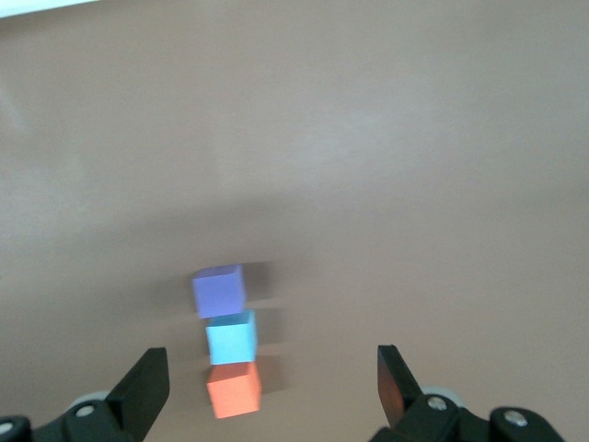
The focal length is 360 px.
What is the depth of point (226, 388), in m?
0.532
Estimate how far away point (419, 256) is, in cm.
57.4
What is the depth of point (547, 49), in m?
0.532
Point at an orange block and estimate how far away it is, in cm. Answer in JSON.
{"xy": [234, 389], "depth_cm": 53.2}
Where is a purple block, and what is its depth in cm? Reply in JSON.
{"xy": [220, 290], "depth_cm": 51.0}
